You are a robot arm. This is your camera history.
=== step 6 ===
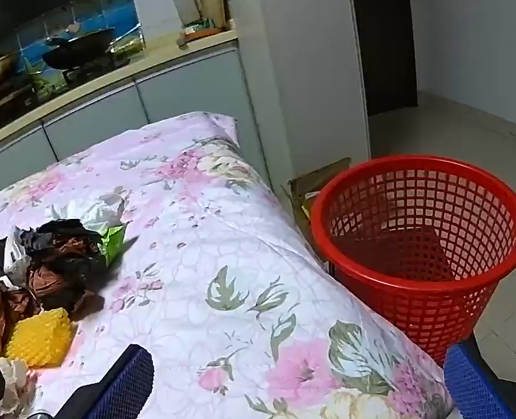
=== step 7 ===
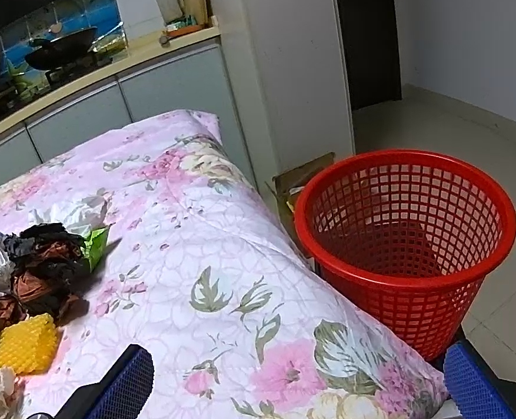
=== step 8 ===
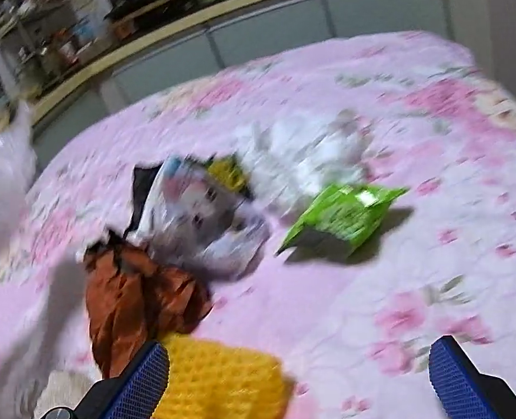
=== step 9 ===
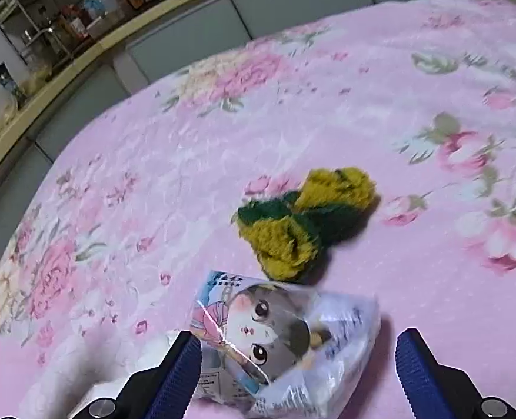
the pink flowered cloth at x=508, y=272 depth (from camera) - 0.12 meters
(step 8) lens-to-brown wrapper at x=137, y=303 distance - 0.16 meters
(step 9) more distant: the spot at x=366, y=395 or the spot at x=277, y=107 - the spot at x=277, y=107
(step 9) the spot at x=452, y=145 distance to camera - 0.17 meters
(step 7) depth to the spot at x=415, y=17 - 1.97 meters
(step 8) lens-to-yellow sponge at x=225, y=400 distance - 0.13 meters
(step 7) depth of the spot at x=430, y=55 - 2.02 meters
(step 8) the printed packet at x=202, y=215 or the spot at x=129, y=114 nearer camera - the printed packet at x=202, y=215
